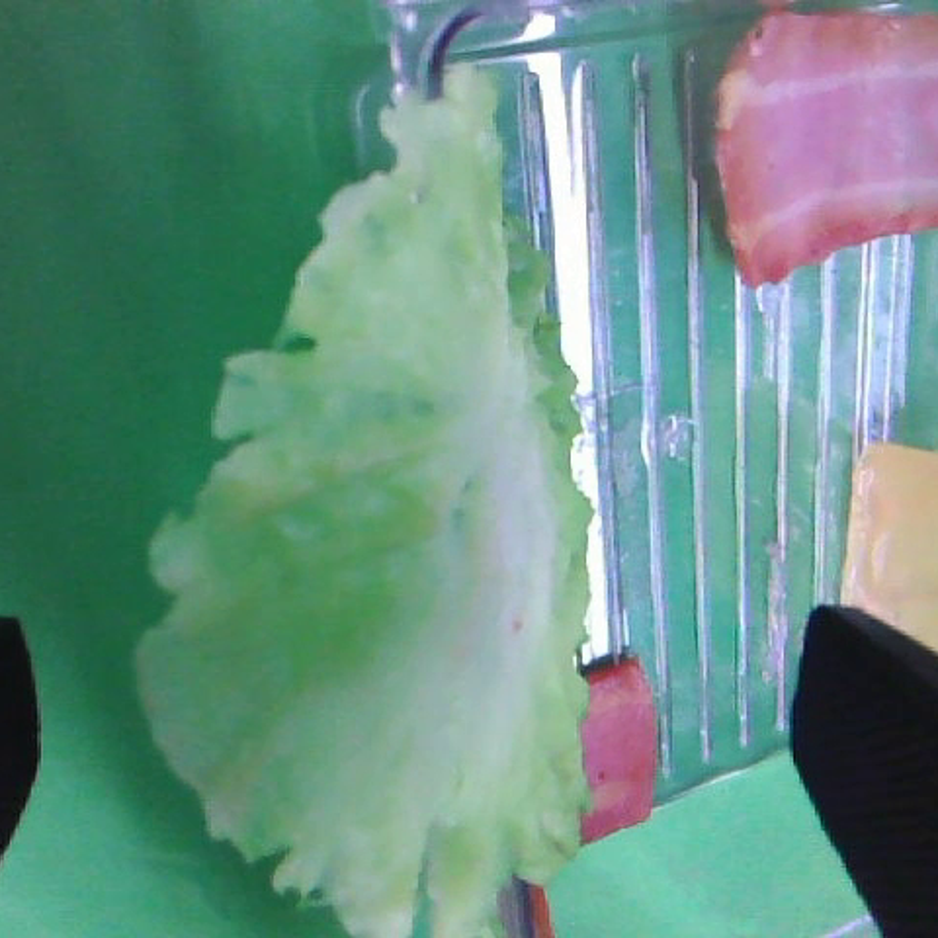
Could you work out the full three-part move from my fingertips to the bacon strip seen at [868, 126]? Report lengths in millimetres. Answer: 90 mm right / 60 mm up / 95 mm forward.
